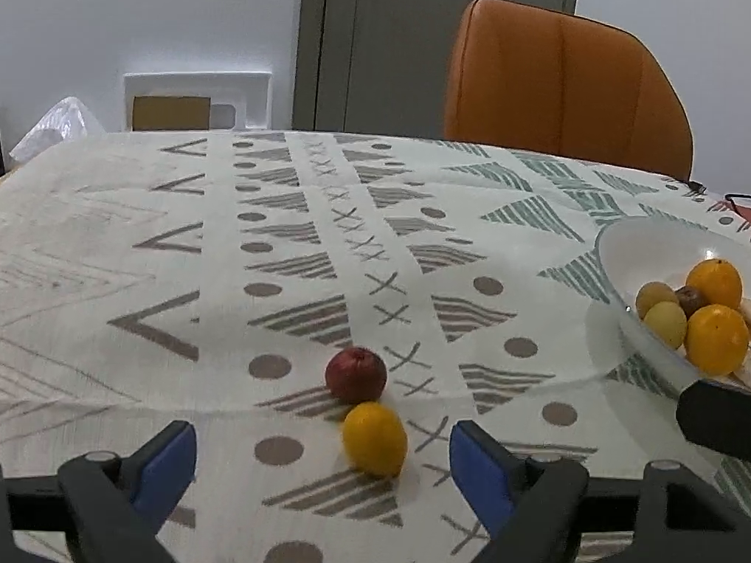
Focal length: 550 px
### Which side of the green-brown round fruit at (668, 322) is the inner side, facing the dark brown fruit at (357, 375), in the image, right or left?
left

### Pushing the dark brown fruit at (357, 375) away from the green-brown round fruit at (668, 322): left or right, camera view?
left

